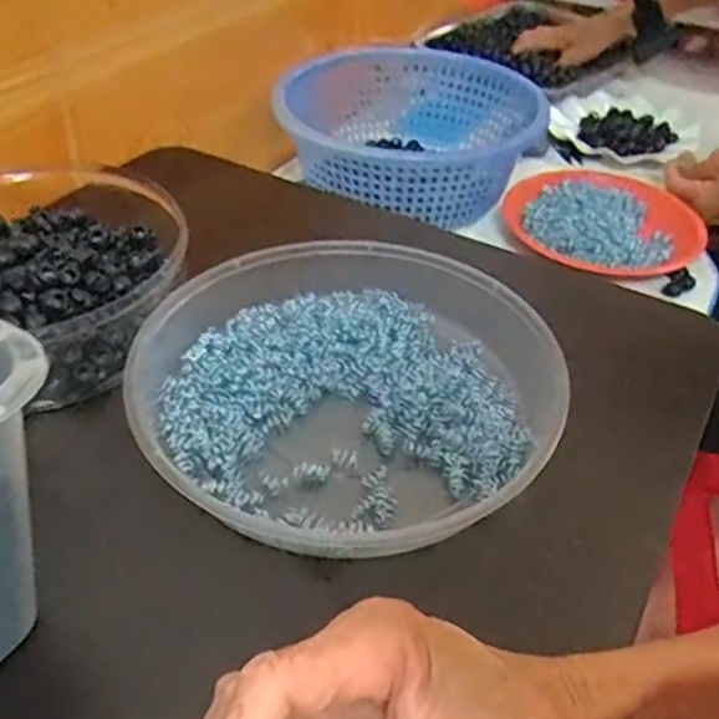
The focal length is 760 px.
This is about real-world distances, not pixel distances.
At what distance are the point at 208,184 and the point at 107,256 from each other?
0.475 ft

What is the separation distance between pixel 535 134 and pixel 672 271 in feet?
0.857

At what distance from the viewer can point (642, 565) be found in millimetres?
558

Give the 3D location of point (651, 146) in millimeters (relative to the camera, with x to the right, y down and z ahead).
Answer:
(357, -261, 927)

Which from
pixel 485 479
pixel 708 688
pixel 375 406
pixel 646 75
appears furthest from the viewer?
pixel 646 75

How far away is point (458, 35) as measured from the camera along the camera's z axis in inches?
45.42

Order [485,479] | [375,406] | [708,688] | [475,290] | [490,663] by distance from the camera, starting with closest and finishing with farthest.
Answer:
[490,663] < [708,688] < [485,479] < [375,406] < [475,290]

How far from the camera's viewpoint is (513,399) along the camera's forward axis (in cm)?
43.4

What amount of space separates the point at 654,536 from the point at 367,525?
283mm

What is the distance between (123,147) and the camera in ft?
2.174

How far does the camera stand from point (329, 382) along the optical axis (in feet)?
1.449

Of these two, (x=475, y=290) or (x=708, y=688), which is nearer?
(x=708, y=688)

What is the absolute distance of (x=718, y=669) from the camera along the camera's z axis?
273mm

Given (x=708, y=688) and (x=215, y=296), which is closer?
(x=708, y=688)

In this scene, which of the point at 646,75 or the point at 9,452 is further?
the point at 646,75

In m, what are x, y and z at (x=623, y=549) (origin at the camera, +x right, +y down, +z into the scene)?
(0.195, 0.140, 0.558)

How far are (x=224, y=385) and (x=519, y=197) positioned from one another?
492mm

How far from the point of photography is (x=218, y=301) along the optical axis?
0.505m

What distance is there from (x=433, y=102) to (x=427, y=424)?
0.625 meters

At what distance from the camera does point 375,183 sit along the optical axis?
73.1 centimetres

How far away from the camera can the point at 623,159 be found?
3.004 feet

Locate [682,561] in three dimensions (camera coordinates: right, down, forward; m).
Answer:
(0.456, 0.286, 1.071)

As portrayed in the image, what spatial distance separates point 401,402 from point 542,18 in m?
1.108
